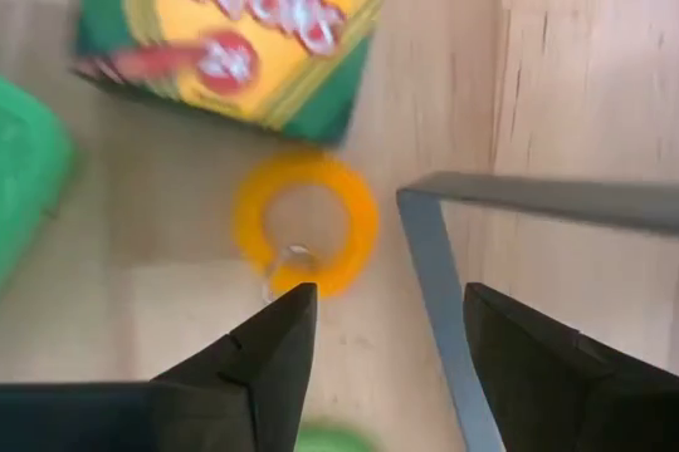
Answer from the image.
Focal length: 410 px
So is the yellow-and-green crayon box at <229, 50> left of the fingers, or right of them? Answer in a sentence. Relative to my fingers, the yellow-and-green crayon box at <229, 50> is on my left.
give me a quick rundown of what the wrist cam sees Two black gripper fingers reach in from the bottom over a light wood surface, with an orange ring just ahead of them. A yellow and green box is at the top left, green objects are at the left and bottom edges, and a grey angular frame or strip is on the right. The image is somewhat blurry.
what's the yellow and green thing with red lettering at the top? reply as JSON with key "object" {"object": "crayon box"}
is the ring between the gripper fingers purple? No, it's orange.
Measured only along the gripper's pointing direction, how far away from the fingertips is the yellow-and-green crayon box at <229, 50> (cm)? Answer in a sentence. For the fingertips to be even with the yellow-and-green crayon box at <229, 50>, the arm must advance 1.6 cm.
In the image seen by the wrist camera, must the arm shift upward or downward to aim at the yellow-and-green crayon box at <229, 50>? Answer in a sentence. To line up on the yellow-and-green crayon box at <229, 50>, the camera view shows the gripper should go up.
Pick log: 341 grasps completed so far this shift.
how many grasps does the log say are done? The log says 341 grasps are done.
